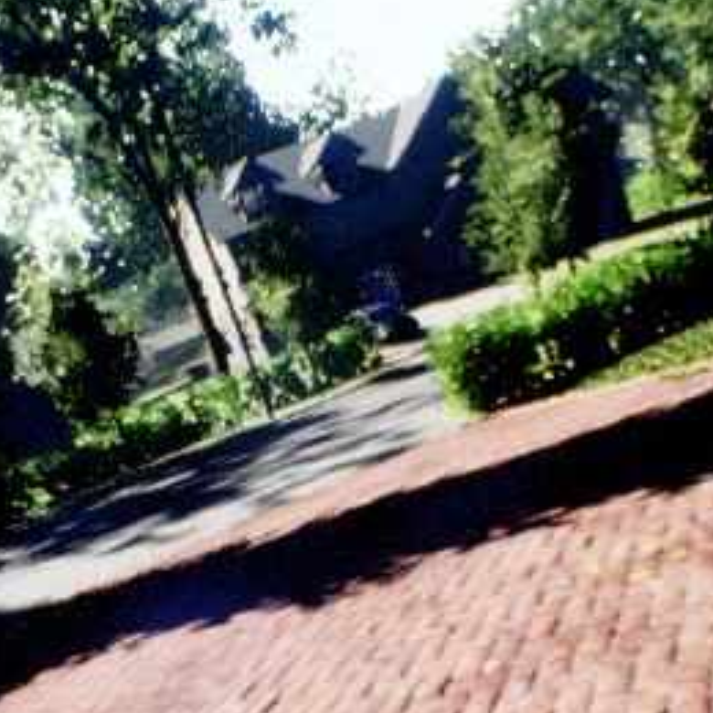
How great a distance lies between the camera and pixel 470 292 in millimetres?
47285

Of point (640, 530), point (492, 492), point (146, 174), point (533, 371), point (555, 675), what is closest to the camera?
point (555, 675)

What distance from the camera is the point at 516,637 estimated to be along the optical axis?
492 cm

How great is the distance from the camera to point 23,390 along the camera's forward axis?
38847mm

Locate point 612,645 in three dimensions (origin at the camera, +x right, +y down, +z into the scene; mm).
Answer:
(1278, 1479, 4434)

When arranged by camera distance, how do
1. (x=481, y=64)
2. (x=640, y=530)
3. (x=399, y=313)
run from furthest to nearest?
(x=399, y=313) > (x=481, y=64) > (x=640, y=530)

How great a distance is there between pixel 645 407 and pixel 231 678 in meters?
6.66

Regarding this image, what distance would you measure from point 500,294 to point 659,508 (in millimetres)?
37366

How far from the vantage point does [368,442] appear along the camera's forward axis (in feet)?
63.2

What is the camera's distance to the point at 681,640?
427 centimetres

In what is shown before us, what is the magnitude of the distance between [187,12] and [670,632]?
3152cm

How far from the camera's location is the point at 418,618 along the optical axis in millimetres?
5772

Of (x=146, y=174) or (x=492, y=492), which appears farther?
(x=146, y=174)

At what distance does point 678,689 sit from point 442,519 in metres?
4.86

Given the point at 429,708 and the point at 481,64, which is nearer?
the point at 429,708

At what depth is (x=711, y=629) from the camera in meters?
4.28

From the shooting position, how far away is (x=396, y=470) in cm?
1461

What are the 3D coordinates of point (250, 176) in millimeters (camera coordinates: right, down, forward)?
(-5965, -9295, 49267)

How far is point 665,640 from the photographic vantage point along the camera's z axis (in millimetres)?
4319

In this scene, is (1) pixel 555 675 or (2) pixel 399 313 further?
(2) pixel 399 313

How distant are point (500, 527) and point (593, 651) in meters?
3.02

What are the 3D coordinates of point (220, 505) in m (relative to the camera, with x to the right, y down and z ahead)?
(-2.85, 3.15, 17.79)

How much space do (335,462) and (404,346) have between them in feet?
65.0
